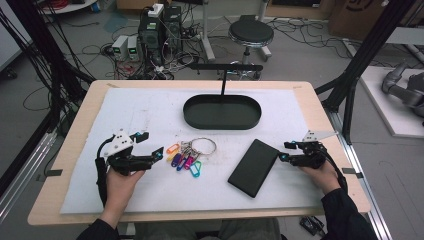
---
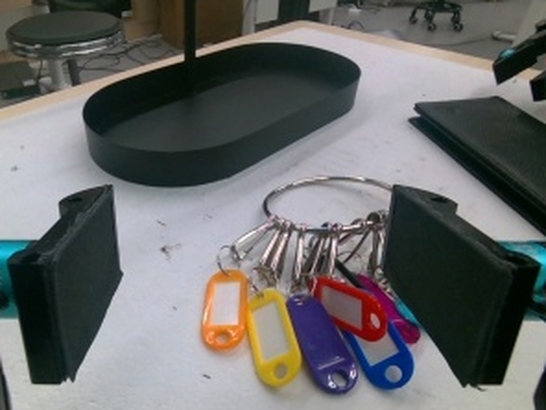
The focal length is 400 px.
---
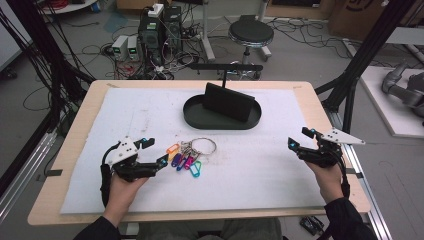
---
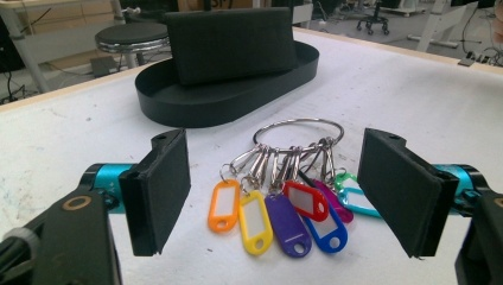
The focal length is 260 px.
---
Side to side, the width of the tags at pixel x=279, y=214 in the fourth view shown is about 2.0 cm.
